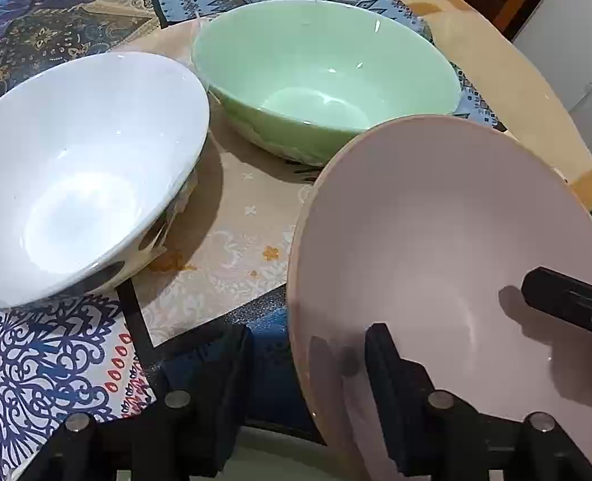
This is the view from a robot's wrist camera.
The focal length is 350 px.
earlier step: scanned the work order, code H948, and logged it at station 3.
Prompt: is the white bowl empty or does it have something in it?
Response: it's empty

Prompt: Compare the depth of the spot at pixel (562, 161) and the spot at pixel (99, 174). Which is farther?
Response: The spot at pixel (562, 161)

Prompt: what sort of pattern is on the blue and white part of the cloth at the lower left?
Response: it has dark blue curling, swirly floral shapes on a white background.

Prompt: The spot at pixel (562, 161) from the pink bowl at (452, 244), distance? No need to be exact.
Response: 16 cm

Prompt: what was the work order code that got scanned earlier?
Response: H948

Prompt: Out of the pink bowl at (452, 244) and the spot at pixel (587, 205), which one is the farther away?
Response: The spot at pixel (587, 205)

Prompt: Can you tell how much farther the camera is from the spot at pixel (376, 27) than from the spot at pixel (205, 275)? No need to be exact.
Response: 6 cm

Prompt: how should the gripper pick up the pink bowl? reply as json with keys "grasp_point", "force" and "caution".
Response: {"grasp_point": "the rim, with one finger inside and one outside", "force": "gentle but firm", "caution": "avoid knocking the other dishes close by"}

